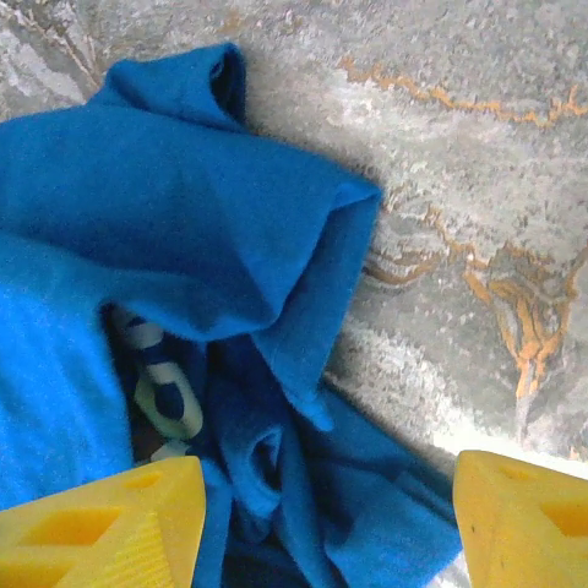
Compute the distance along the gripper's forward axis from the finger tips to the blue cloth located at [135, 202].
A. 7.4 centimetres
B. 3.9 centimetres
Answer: A. 7.4 centimetres
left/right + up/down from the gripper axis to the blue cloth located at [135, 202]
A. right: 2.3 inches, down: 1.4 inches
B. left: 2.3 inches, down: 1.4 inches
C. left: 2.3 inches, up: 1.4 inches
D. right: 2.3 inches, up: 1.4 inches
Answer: C. left: 2.3 inches, up: 1.4 inches
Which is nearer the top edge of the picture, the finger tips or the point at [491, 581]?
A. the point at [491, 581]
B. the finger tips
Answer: B. the finger tips
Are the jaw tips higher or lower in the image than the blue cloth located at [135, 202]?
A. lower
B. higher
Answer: A. lower
